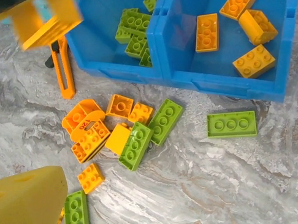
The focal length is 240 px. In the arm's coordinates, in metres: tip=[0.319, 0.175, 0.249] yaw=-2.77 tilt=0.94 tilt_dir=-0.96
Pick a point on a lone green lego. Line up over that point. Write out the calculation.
Lone green lego: at (232, 124)
Spot straight below the gripper: (244, 192)
Gap right in the picture ≈ -0.004 m
Gap up in the picture ≈ 0.084 m
Picture right, in the arm's axes = (cos(yaw), sin(yaw)) = (cos(-2.77), sin(-2.77)) = (-0.932, -0.363)
Picture up, in the arm's axes = (-sin(yaw), cos(yaw)) = (0.363, -0.932)
Move = gap right × picture right + gap up × picture up = -0.004 × (-0.932, -0.363) + 0.084 × (0.363, -0.932) = (0.034, -0.077) m
Goal = tip + move = (0.319, 0.175) + (0.034, -0.077) = (0.353, 0.098) m
Length of the move = √(0.034² + (-0.077)²) = 0.084 m
Lined up to begin with (within 0.02 m)? 0.084 ≥ 0.02, so no
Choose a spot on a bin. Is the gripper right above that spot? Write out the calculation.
Bin: at (228, 84)
Spot straight below the gripper: (244, 192)
Gap right in the picture ≈ 0.004 m
Gap up in the picture ≈ 0.120 m
Picture right, in the arm's axes = (cos(yaw), sin(yaw)) = (cos(-2.77), sin(-2.77)) = (-0.932, -0.363)
Picture up, in the arm's axes = (-sin(yaw), cos(yaw)) = (0.363, -0.932)
Move = gap right × picture right + gap up × picture up = 0.004 × (-0.932, -0.363) + 0.120 × (0.363, -0.932) = (0.040, -0.113) m
Goal = tip + move = (0.319, 0.175) + (0.040, -0.113) = (0.359, 0.062) m
Length of the move = √(0.040² + (-0.113)²) = 0.120 m
Lined up (within 0.02 m)? 0.120 ≥ 0.02, so no
